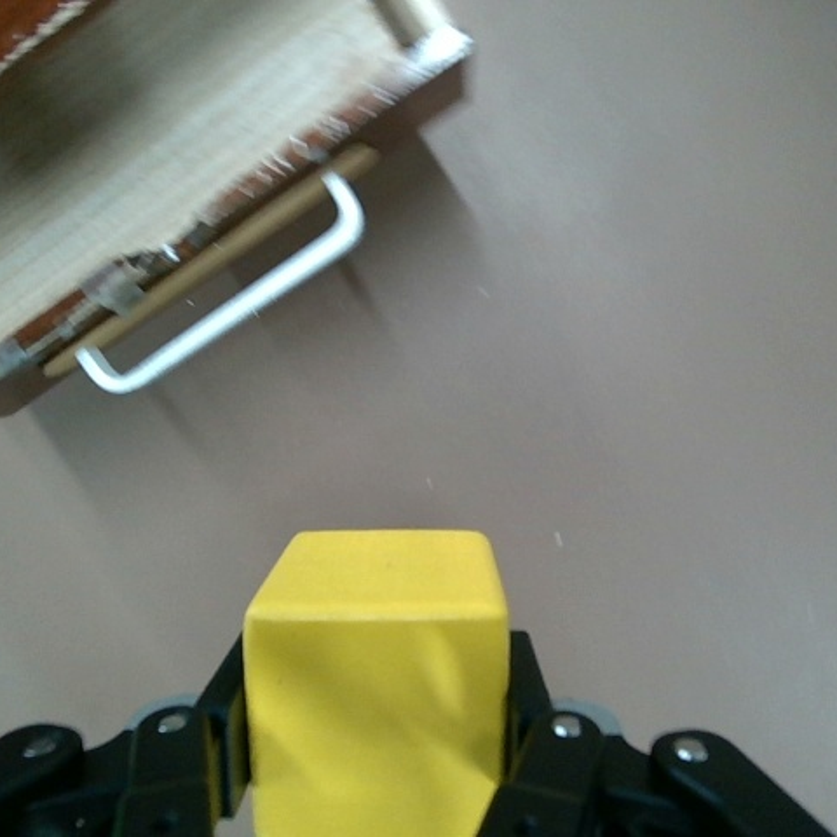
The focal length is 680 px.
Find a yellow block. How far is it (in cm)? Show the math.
Location: (374, 628)
Edge pixels: (246, 684), (506, 684)
Span in the image = 506 - 246 = 260 px
Physical span: about 5.2 cm
Distance = focal length * physical span / span in the image = 680 * 5.2 / 260 = 13.6 cm
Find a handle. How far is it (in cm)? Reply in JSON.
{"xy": [339, 239], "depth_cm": 32.6}
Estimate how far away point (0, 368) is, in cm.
33.1
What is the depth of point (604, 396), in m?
0.483
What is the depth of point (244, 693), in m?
0.136
